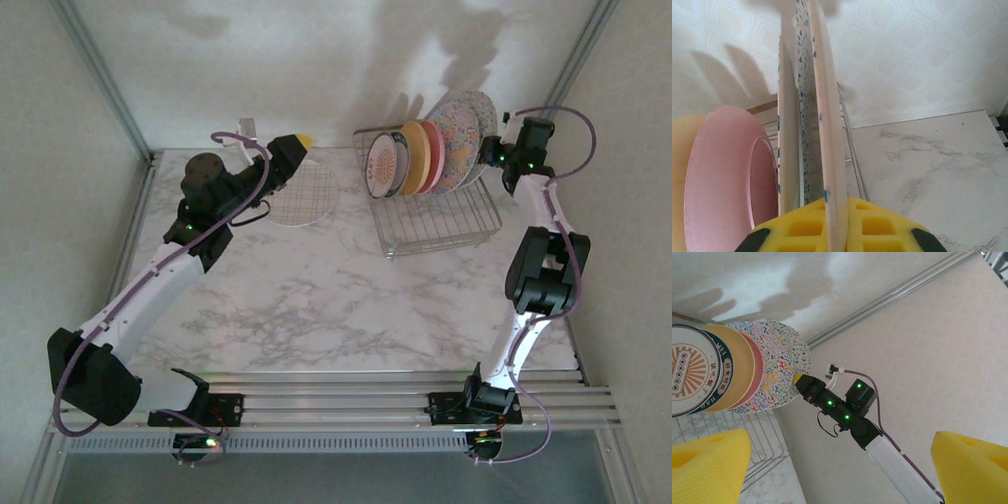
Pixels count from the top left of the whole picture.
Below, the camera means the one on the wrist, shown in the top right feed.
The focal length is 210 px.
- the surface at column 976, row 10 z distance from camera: 8 in
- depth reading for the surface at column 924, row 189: 11 in
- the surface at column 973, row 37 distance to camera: 9 in
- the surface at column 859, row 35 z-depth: 9 in
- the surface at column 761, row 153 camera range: 9 in
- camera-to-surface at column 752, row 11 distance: 8 in
